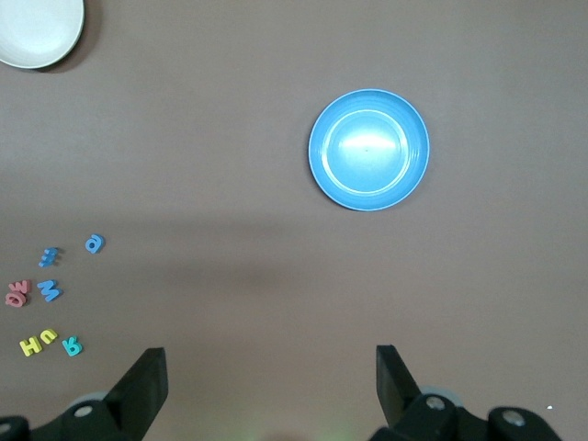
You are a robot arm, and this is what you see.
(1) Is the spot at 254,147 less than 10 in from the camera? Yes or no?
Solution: No
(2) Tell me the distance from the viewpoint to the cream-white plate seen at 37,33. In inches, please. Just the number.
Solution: 23.4
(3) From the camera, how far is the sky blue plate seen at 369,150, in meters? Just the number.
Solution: 0.600
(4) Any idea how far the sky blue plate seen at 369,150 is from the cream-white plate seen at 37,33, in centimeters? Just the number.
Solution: 59.5
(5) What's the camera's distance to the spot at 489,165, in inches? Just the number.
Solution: 23.6
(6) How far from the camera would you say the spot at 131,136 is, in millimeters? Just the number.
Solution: 618
